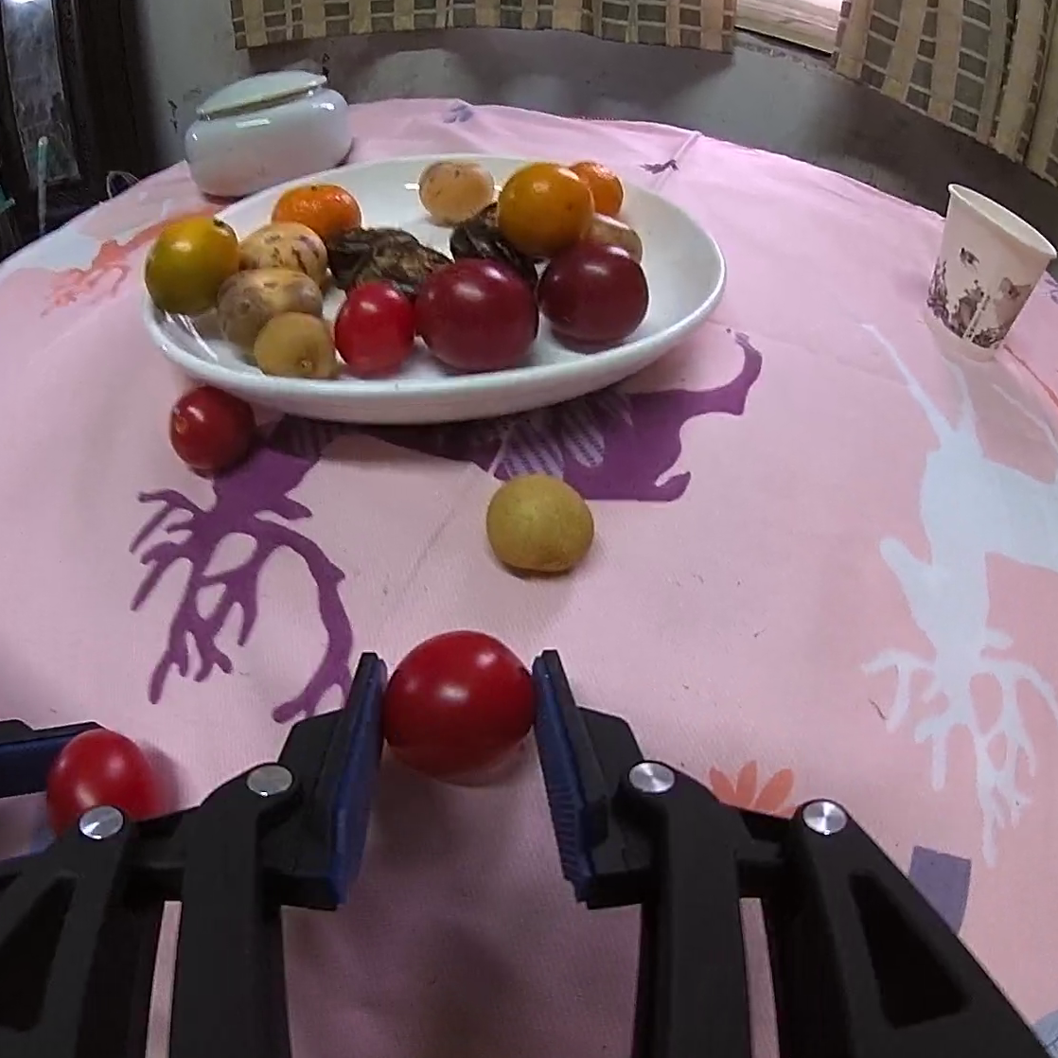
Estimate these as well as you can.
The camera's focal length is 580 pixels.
The small yellow fruit located at column 539, row 525 is approximately 28 mm in width.
Measured from the camera, the farther of the white lidded jar located at column 268, row 136 and the white oval plate located at column 432, row 402 is the white lidded jar.
From the viewpoint of this photo, the loose red tomato located at column 211, row 428 is 177 mm away.
From where the picture was taken, the small yellow fruit located at column 539, row 525 is about 143 mm away.
